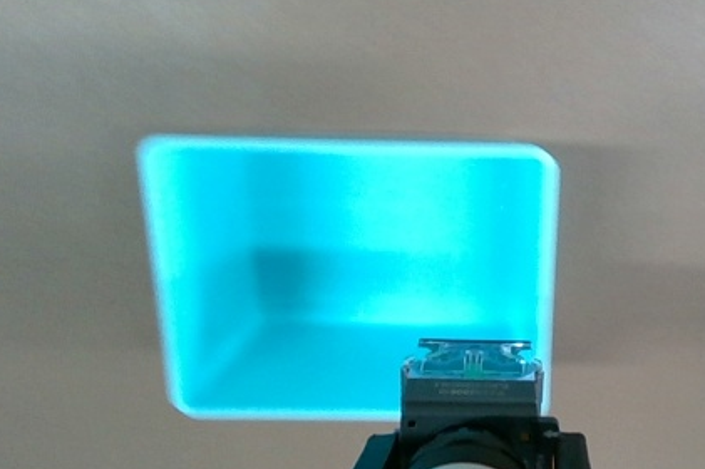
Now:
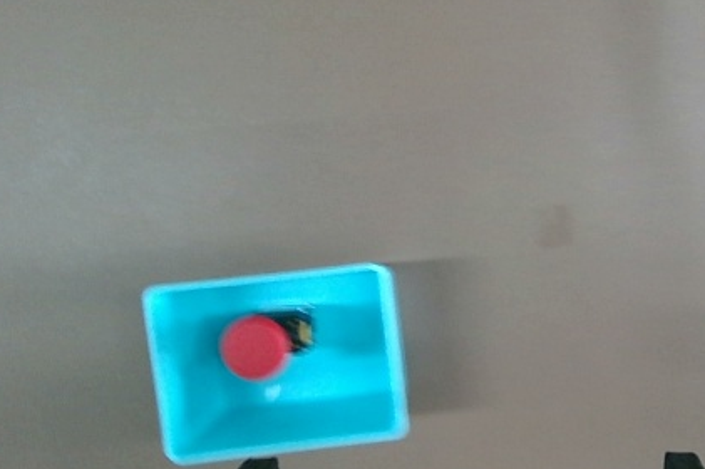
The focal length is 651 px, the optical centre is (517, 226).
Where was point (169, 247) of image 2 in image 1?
[186, 69]
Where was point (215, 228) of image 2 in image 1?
[259, 48]
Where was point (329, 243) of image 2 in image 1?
[437, 96]
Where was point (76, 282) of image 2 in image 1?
[37, 106]
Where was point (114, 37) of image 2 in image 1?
out of view
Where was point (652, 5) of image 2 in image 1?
out of view
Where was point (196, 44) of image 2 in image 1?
out of view
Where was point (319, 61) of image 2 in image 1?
out of view
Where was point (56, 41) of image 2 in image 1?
out of view
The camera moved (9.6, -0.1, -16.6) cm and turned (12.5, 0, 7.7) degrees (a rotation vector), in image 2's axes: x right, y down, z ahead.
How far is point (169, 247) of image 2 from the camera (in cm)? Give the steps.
Match in image 1: (186, 69)
Lens distortion: small
Without the rotation = (186, 69) rotated by (-12.5, 0, -7.7) degrees = (185, 258)
Disparity in x = 185 - 169 = 16 px
Pixels from centre = 185 - 517 = -332 px
Depth = (focal length * move right - pixels from centre * move ahead) / disparity = (651 * 9.6 - (-332) * (-16.6)) / 16 = (6249.6 - 5511.2) / 16 = 738.4 / 16 = 46.1 cm
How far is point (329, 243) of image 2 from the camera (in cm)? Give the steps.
Match in image 1: (437, 96)
Lens distortion: small
Without the rotation = (437, 96) rotated by (-12.5, 0, -7.7) degrees = (431, 251)
Disparity in x = 431 - 329 = 102 px
Pixels from centre = 431 - 517 = -86 px
Depth = (focal length * move right - pixels from centre * move ahead) / disparity = (651 * 9.6 - (-86) * (-16.6)) / 102 = (6249.6 - 1427.6) / 102 = 4822 / 102 = 47.3 cm
